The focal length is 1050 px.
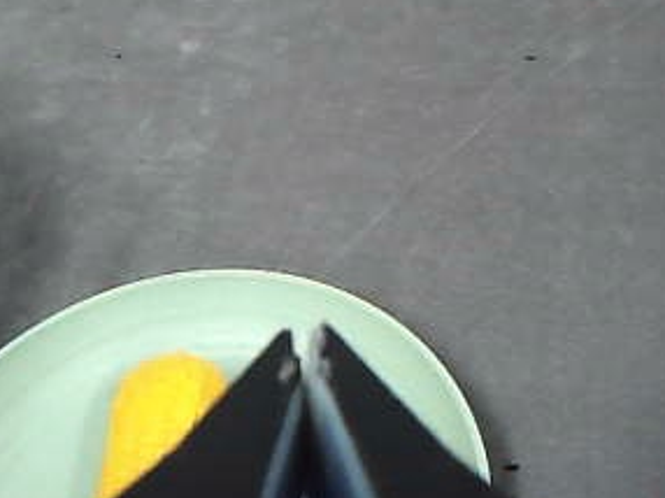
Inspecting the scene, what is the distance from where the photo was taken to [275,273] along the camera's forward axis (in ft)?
1.466

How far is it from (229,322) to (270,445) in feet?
1.029

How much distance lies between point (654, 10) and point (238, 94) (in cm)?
22.7

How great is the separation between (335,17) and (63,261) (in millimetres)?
218

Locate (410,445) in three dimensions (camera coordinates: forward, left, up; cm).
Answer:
(10.0, -0.7, -1.8)

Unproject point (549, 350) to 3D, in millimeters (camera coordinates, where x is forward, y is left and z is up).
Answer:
(405, -82, -38)

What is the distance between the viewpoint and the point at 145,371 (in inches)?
14.43

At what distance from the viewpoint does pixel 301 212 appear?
0.471 meters

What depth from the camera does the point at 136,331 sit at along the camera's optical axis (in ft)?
1.345

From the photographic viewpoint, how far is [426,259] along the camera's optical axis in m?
0.444

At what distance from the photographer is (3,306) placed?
0.447 m

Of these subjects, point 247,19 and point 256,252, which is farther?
point 247,19

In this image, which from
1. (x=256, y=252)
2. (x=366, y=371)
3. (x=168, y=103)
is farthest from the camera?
(x=168, y=103)

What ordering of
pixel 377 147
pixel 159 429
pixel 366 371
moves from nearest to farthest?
1. pixel 366 371
2. pixel 159 429
3. pixel 377 147

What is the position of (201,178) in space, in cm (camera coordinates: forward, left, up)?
(49.4, 6.2, 3.4)

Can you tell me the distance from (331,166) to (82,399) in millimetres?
163

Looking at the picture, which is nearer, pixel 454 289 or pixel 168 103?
pixel 454 289

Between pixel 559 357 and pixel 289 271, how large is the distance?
0.117 metres

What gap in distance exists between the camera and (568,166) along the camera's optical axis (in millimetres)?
477

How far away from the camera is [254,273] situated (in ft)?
1.351

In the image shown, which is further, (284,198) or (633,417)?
(284,198)

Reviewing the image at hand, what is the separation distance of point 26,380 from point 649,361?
0.231 m

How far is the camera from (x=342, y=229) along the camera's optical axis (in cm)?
46.1
